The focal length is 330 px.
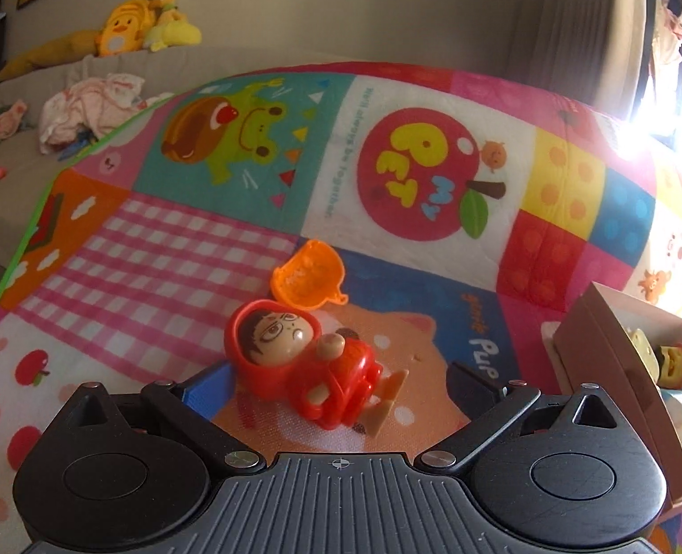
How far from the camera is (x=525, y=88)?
31.2 centimetres

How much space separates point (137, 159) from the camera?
0.308m

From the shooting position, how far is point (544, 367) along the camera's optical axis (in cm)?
22.7

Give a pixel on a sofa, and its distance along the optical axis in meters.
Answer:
(182, 63), 0.784 meters

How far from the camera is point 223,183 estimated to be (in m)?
0.306

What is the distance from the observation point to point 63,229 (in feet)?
0.825

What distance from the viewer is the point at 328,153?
0.987 ft

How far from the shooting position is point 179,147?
30.7cm

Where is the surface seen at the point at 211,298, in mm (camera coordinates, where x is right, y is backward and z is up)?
(-92, -225, -15)

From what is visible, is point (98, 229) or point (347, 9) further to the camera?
point (347, 9)

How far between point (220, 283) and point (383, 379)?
150 millimetres

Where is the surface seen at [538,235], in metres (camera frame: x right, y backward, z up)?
(0.204, -0.301, 0.044)

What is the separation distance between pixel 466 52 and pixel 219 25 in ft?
2.820

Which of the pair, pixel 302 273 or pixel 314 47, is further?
pixel 314 47

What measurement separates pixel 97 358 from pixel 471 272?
32.2 cm

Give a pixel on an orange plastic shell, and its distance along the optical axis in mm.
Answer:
(309, 277), 236 mm

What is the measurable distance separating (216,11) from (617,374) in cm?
137.2

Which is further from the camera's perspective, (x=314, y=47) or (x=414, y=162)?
(x=314, y=47)

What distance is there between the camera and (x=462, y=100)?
29.3 centimetres
